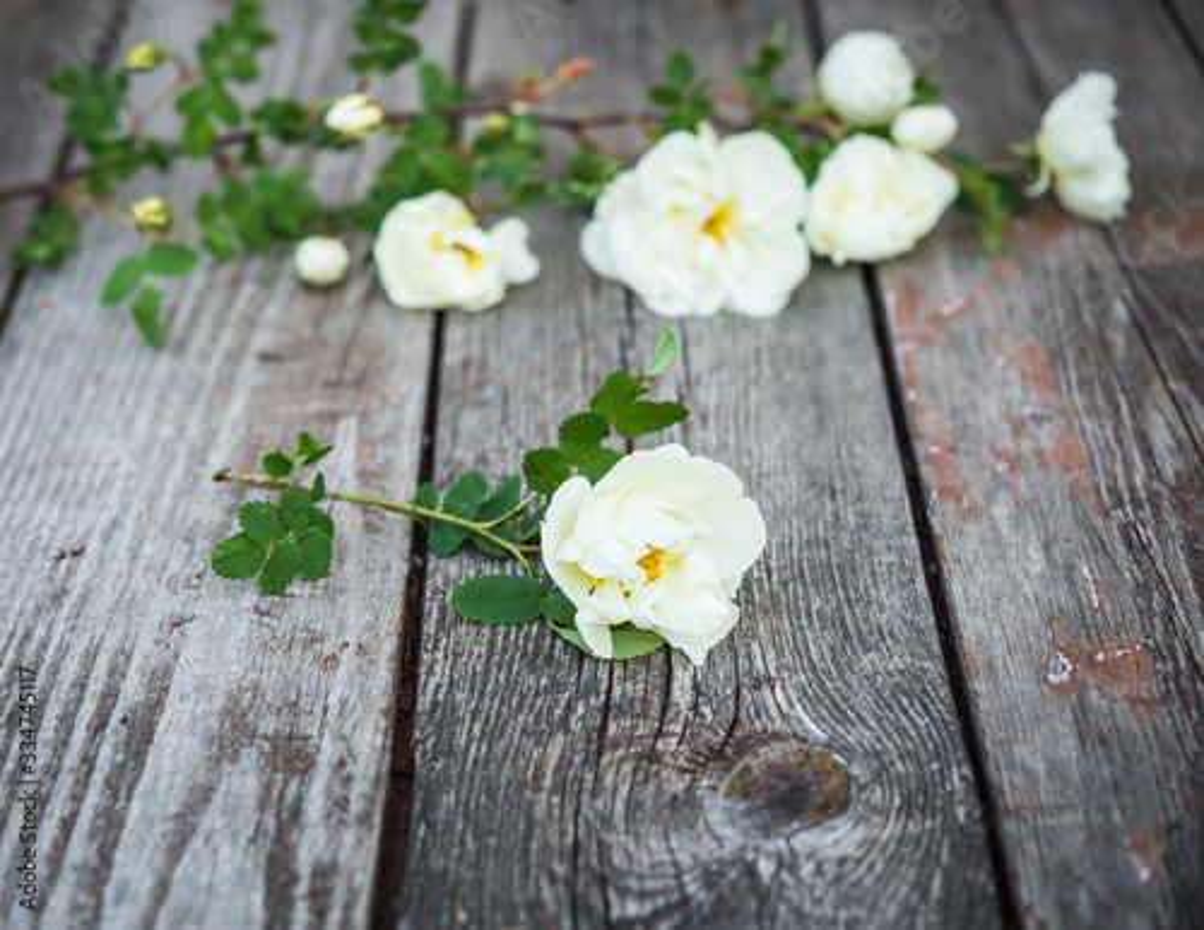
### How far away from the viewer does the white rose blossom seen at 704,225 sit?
509 mm

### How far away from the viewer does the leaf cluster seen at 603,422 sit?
408 mm

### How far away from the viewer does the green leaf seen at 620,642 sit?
415 mm

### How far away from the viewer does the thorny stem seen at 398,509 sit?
446 mm

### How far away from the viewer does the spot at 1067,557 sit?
439 mm

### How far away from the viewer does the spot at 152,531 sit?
454 mm

